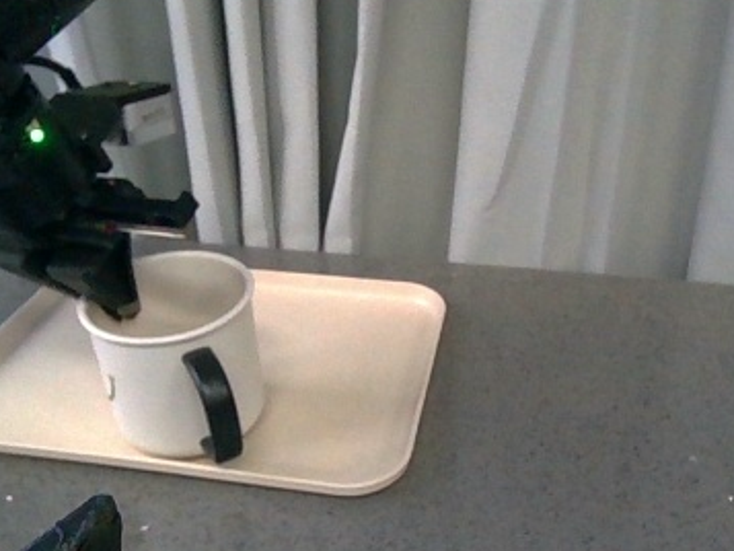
**What's the depth to the mug at (171, 358)?**
It's about 423 mm away.

**Give an estimate of the distance between the mug at (171, 358) and the point at (593, 284).**
They're about 358 mm apart.

**Does the camera see the point at (214, 179) from a shorter distance than the point at (619, 27)?**
no

**What depth does the camera see the point at (582, 307) at?**
Roughly 615 mm.

**What's the z-distance of the point at (529, 290) from the camera?**
It's roughly 636 mm from the lens.

**Distance of the point at (593, 284) from the lens?**
It's roughly 645 mm from the lens.

**I want the one farther from the camera, the point at (350, 543) or the point at (568, 66).**
Probably the point at (568, 66).

